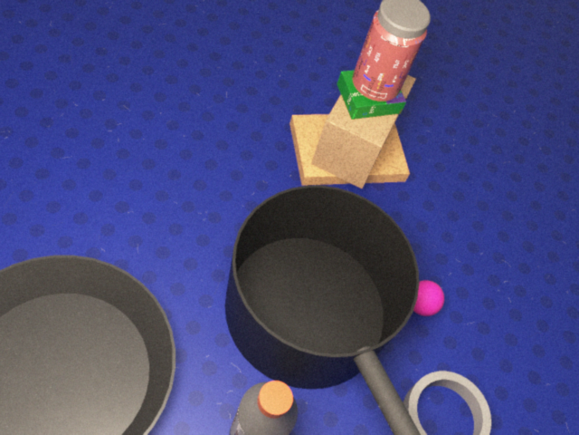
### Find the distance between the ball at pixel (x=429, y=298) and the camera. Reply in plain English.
The estimated depth of the ball at pixel (x=429, y=298) from the camera is 790 mm.

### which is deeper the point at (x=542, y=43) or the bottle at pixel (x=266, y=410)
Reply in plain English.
Ranking the point at (x=542, y=43) and the bottle at pixel (x=266, y=410) by depth, the farther comes out as the point at (x=542, y=43).

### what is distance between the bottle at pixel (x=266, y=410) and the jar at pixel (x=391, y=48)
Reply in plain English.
distance from the bottle at pixel (x=266, y=410) to the jar at pixel (x=391, y=48) is roughly 401 mm

